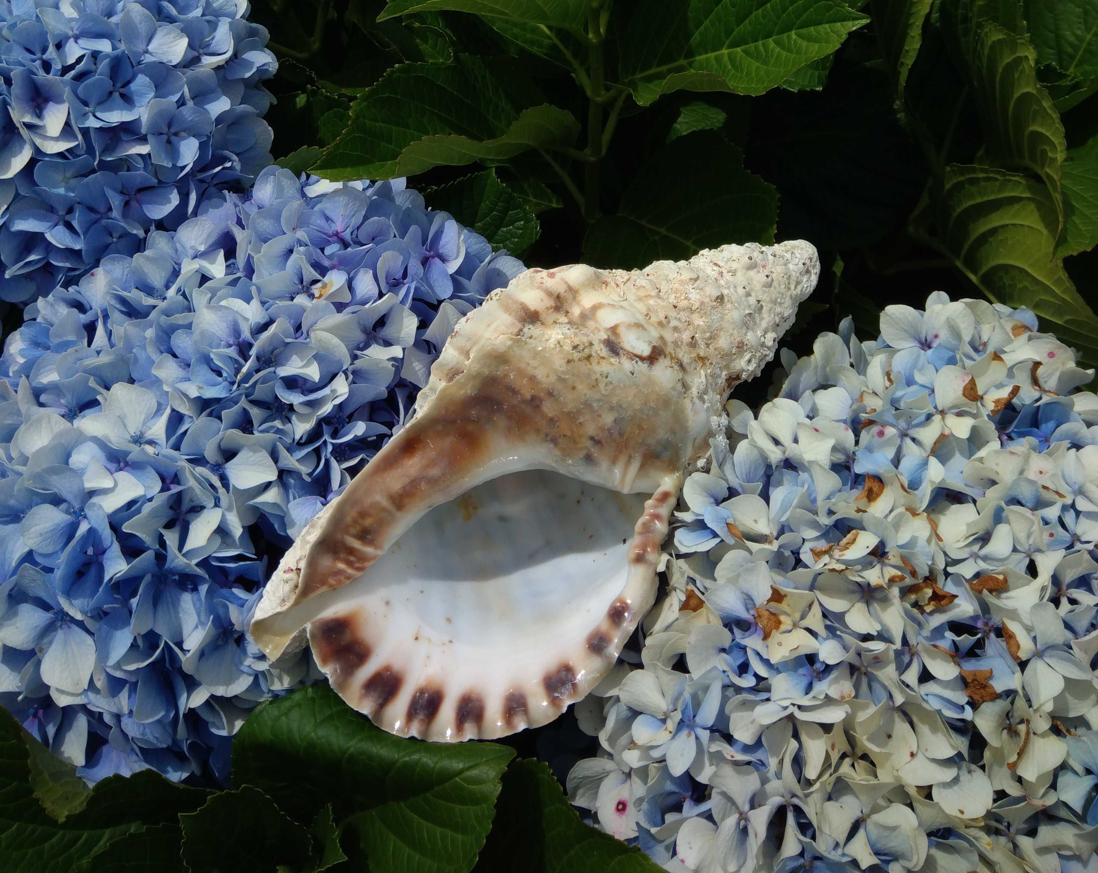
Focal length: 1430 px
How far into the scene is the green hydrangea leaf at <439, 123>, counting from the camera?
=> 70.3cm
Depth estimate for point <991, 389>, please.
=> 62.8cm
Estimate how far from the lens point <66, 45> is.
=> 65.6cm
